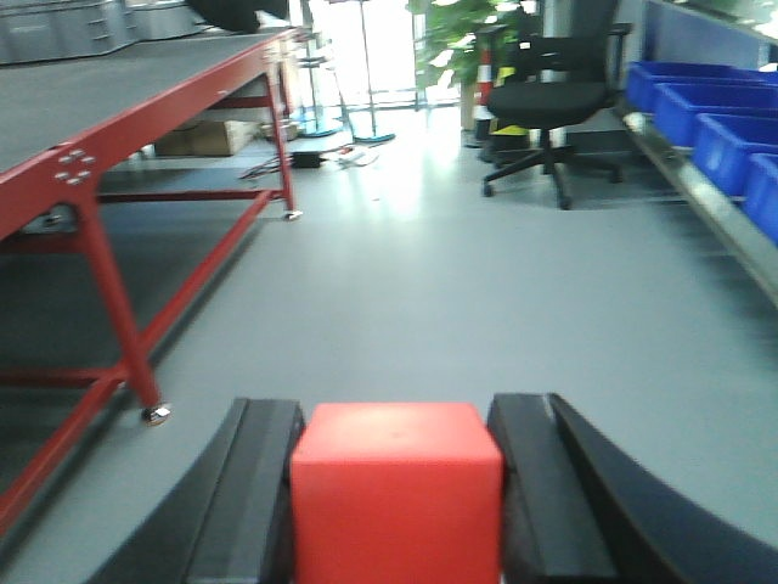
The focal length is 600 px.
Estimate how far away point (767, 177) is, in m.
1.530
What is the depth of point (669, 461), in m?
1.369
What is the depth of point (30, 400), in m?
1.759
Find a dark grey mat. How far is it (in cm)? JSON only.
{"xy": [116, 88], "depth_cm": 182.0}
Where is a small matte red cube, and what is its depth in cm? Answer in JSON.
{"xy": [394, 499], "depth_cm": 9.2}
